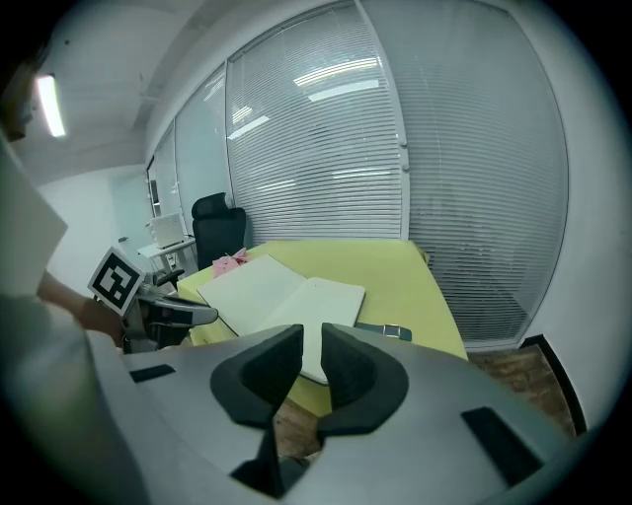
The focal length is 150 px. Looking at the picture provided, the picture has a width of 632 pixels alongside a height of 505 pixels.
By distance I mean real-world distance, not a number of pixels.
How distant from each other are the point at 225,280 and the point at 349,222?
589mm

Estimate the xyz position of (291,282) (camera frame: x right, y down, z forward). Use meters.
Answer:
(-0.057, 0.076, 0.340)

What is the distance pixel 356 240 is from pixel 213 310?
628mm

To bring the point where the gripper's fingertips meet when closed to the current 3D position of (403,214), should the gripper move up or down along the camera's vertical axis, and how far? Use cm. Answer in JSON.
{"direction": "up", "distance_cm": 20.9}

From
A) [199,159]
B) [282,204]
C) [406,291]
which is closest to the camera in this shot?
[406,291]

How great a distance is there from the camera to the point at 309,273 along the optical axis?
16.53 inches

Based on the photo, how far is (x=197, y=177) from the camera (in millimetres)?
1089

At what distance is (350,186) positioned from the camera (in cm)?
65.5

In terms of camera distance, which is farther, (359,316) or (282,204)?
(282,204)

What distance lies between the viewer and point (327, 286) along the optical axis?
1.055 feet

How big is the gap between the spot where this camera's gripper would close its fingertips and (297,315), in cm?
15.3

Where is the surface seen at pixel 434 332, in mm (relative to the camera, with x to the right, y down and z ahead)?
(178, 126, 173)

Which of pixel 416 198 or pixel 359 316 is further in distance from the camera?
pixel 416 198

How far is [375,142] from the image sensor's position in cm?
54.4

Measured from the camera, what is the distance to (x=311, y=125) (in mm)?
618

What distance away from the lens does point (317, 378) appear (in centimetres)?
14.4

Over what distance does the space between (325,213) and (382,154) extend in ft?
1.266

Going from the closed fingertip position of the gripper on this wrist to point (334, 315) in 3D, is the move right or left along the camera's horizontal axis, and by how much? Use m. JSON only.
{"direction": "right", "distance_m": 0.037}

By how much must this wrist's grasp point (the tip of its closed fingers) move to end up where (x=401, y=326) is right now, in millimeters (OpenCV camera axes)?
(137, 65, 88)

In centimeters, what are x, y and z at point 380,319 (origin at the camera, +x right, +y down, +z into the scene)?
(10.8, 11.6, 22.4)

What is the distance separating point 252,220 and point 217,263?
18.93 inches

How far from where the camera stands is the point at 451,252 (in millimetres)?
561

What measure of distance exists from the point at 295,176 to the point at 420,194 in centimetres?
61.4

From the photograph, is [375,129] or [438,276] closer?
[375,129]

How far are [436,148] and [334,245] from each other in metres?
0.632

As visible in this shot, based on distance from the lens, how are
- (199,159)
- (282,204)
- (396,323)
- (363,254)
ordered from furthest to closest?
(199,159), (282,204), (363,254), (396,323)

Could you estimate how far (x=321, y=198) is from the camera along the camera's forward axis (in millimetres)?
727
